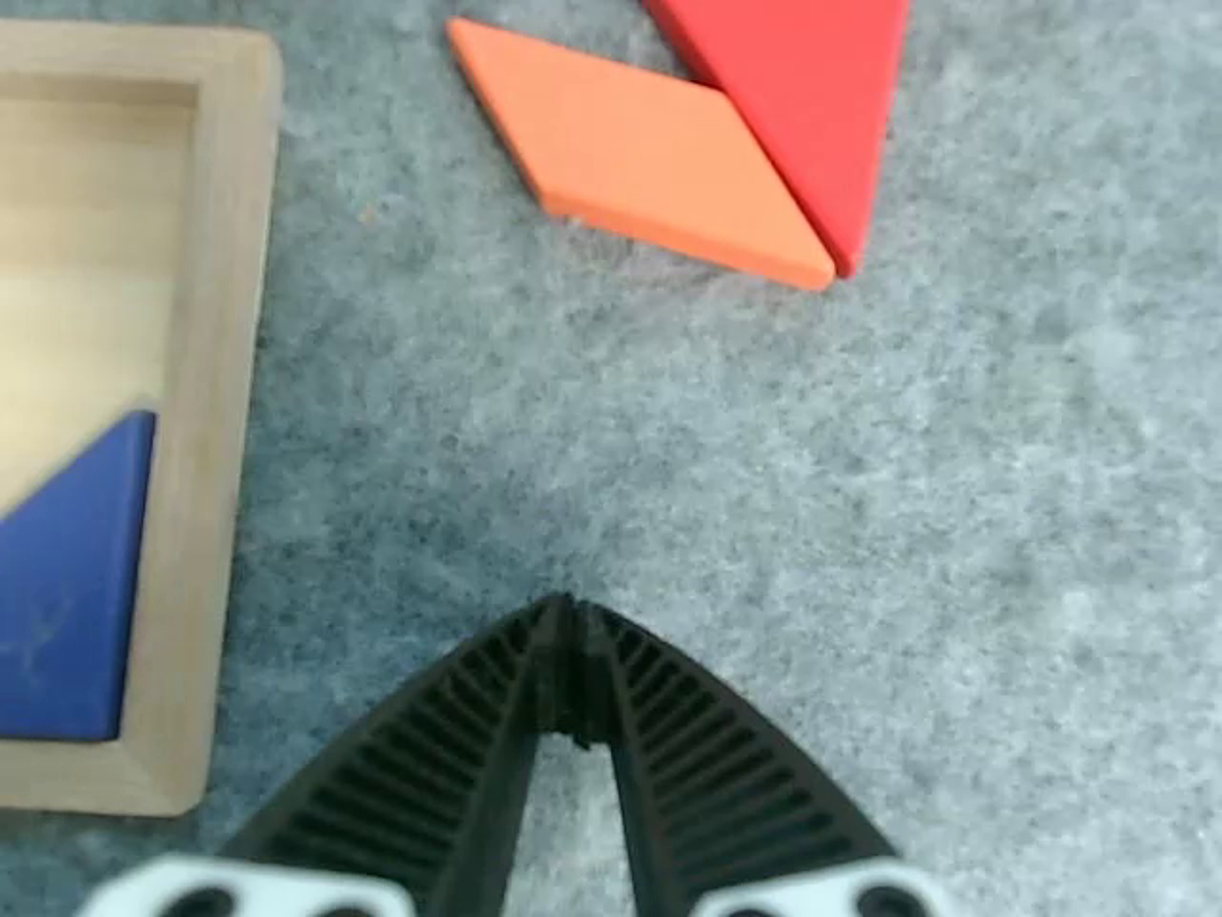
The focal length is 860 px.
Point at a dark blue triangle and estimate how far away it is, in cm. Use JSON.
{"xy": [67, 595], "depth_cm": 12.4}
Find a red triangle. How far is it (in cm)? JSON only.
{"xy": [802, 79], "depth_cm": 14.1}
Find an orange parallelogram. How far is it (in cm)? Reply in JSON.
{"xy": [650, 172], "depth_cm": 13.7}
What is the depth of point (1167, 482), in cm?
14.0
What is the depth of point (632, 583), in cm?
13.6
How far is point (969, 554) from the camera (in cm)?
13.8
